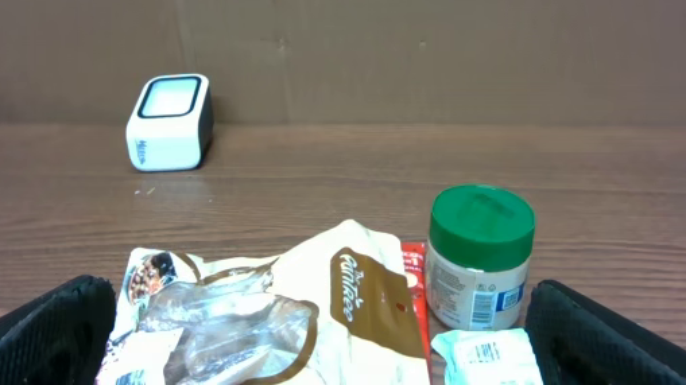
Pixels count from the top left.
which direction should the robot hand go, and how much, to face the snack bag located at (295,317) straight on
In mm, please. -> 16 to the left and 131 down
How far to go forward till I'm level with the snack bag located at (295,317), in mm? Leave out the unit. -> 120
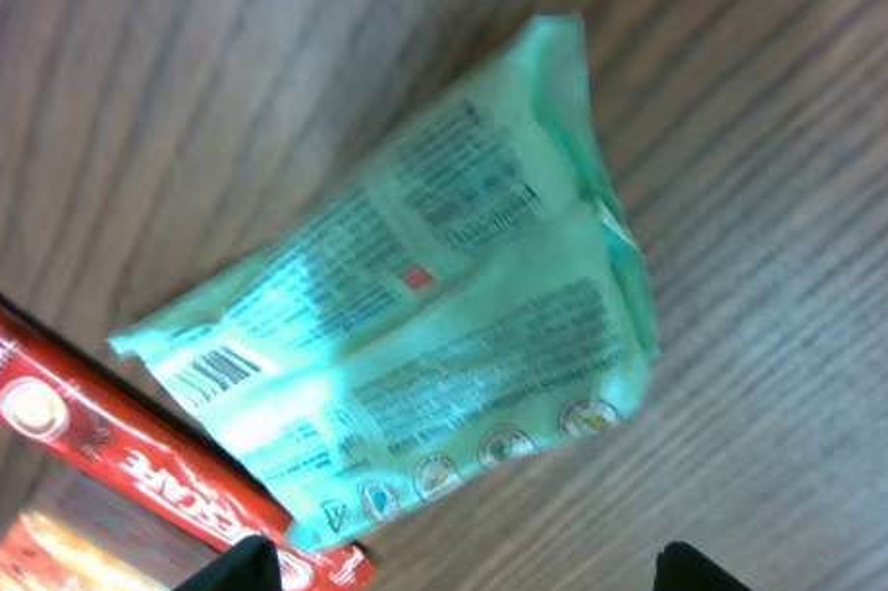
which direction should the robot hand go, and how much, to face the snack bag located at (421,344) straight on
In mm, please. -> 11 to the left and 16 up
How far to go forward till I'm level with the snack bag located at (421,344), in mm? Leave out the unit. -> 48
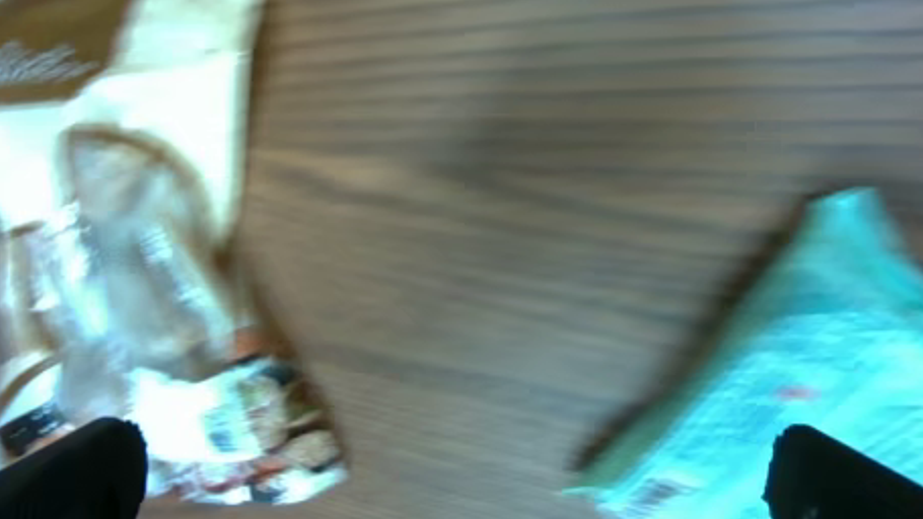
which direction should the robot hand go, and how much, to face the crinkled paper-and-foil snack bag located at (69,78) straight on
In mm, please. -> 123 to the left and 25 up
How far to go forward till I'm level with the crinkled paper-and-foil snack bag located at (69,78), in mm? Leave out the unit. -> 132
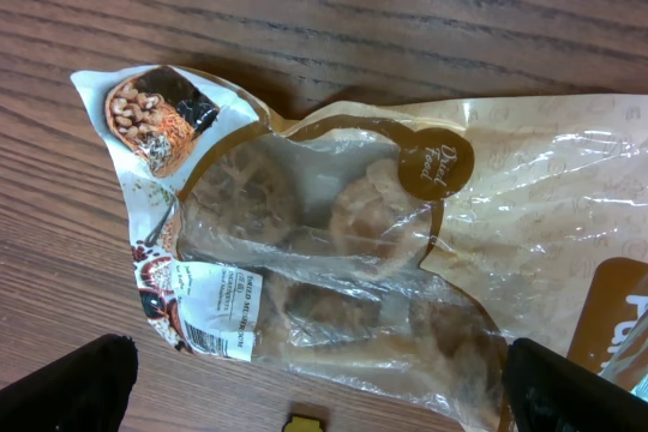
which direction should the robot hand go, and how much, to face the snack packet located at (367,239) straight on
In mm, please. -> 16 to the right and 8 up
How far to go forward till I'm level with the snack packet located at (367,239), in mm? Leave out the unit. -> 46
